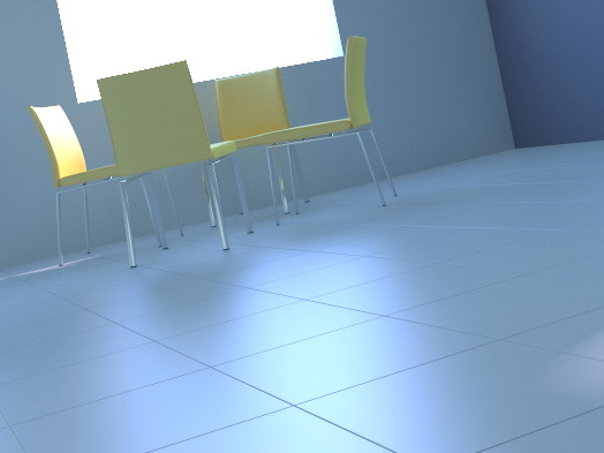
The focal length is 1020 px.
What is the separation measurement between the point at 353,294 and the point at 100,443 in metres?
0.89

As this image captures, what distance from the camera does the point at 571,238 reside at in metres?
2.42

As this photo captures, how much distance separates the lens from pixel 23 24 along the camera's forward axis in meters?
4.89

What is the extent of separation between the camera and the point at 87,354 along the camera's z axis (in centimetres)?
220

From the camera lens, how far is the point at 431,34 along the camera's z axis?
5756mm

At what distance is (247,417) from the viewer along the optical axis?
146cm

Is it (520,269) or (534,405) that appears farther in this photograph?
(520,269)

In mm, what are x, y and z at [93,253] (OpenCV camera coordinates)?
(-958, 120, 4726)

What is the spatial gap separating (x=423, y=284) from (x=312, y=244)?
3.70 ft

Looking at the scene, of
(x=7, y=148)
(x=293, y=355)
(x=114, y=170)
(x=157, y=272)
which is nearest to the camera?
(x=293, y=355)

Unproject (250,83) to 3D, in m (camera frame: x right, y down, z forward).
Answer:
(-0.26, -0.72, 5.10)

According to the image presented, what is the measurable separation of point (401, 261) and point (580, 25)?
3065 millimetres

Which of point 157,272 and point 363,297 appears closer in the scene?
point 363,297

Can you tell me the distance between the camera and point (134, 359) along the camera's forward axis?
2045 mm

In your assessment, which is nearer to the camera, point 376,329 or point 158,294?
point 376,329

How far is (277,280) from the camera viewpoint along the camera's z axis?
270 centimetres

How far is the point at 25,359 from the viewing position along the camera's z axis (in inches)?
90.4

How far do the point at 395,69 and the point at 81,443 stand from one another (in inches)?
174

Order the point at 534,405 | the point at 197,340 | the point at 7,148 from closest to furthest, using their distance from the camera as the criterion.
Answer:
the point at 534,405
the point at 197,340
the point at 7,148

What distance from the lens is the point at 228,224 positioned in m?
4.80

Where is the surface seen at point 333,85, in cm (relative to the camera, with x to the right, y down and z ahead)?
(17, -77, 553)

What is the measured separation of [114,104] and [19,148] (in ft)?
4.54

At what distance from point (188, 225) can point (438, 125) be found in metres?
1.57
